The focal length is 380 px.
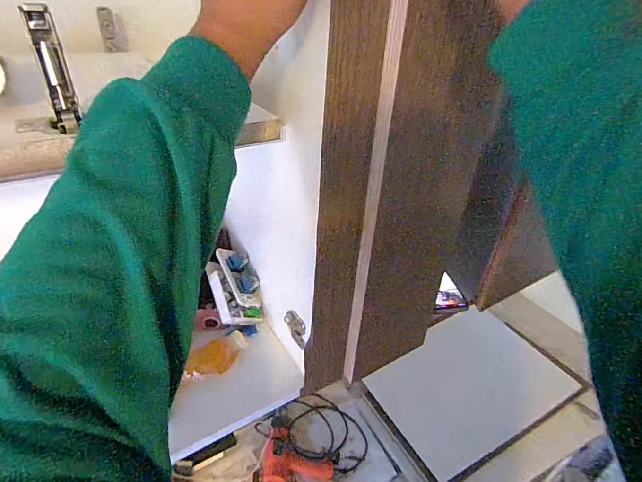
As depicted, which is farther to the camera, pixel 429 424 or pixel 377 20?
pixel 429 424

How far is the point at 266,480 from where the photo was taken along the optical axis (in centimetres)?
101.3

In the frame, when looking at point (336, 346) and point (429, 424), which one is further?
point (429, 424)

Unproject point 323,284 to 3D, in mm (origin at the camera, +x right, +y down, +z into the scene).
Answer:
(3, 53, 462)

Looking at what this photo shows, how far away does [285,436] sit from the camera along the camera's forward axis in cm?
109.5

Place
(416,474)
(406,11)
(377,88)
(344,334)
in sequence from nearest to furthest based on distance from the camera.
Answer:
(406,11) < (377,88) < (344,334) < (416,474)

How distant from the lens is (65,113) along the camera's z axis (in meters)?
0.252

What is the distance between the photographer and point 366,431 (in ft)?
3.706

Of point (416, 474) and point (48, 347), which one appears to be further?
point (416, 474)

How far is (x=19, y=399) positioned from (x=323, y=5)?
32.3 centimetres

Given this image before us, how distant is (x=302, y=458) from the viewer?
3.500 ft

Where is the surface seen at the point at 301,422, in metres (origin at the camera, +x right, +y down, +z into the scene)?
(-0.058, 0.546, 1.135)

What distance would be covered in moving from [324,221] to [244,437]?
3.051ft

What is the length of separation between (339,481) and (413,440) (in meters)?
0.241

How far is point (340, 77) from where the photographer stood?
333 millimetres

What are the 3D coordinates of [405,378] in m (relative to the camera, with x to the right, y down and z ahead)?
(0.259, 0.421, 1.151)

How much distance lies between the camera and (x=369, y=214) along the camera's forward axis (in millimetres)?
431

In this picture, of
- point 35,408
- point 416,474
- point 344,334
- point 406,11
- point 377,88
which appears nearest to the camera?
point 35,408

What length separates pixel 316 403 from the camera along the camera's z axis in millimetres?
1182

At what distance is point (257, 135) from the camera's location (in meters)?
0.360

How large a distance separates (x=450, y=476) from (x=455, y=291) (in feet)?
2.037

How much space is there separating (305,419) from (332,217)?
3.028ft

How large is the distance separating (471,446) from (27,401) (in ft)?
3.704
